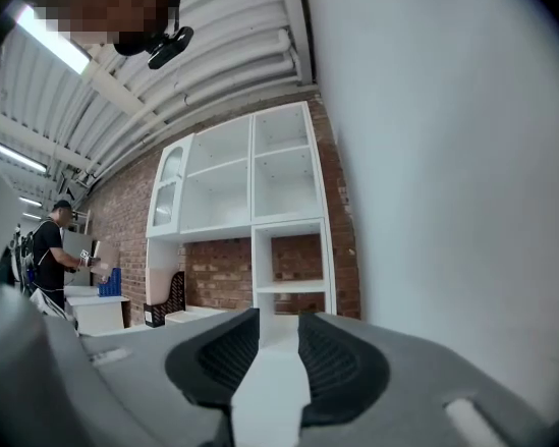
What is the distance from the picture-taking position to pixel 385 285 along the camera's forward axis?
0.452 metres

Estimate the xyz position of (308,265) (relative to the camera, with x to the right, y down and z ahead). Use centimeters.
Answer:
(15.8, 23.1, 81.9)

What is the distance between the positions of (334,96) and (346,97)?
257 millimetres

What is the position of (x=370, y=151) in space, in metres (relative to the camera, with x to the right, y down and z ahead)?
(0.337, -0.272, 0.495)

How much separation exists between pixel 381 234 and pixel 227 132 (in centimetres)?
99.5

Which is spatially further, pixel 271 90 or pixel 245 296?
pixel 271 90

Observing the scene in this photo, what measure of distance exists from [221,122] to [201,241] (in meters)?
1.143

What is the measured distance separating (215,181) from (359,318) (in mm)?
1128

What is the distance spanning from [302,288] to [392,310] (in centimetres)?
31.5

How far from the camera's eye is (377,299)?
20.16 inches

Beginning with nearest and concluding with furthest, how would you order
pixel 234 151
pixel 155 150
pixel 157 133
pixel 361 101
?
pixel 361 101 < pixel 234 151 < pixel 157 133 < pixel 155 150

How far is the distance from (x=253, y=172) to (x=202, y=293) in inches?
33.68

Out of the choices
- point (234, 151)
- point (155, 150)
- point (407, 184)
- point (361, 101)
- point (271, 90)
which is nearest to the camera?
point (407, 184)

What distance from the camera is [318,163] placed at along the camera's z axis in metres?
0.603

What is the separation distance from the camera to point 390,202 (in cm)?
41.1

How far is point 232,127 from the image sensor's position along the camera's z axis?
32.72 inches

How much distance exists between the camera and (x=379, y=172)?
1.496ft

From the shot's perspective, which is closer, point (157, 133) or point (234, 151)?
point (234, 151)

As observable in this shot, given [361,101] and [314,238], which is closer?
[361,101]

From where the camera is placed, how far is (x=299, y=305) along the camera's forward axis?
30.40 inches

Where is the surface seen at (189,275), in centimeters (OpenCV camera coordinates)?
(-64.3, 36.9, 97.1)

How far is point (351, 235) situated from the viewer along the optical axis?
0.814 m

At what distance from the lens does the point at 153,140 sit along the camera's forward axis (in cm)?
146.0
